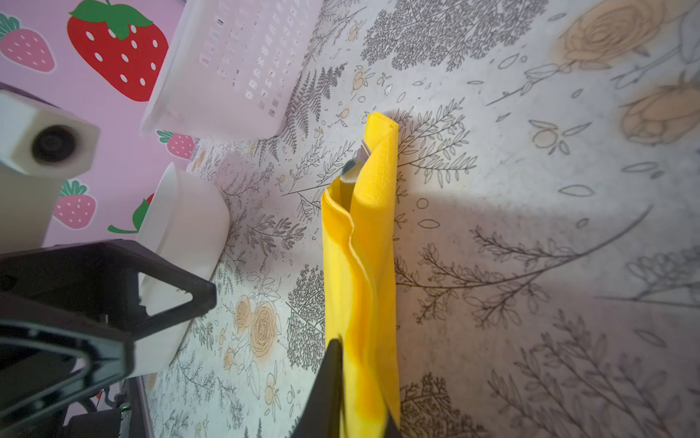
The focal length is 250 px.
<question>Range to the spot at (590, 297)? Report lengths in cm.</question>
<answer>The spot at (590, 297) sits about 8 cm away.</answer>
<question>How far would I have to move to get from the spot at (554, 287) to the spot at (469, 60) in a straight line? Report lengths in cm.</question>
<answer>It's about 11 cm.</answer>
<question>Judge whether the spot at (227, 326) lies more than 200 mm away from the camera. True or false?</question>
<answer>True.</answer>
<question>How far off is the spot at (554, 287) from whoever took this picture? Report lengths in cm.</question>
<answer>It's roughly 9 cm from the lens.</answer>
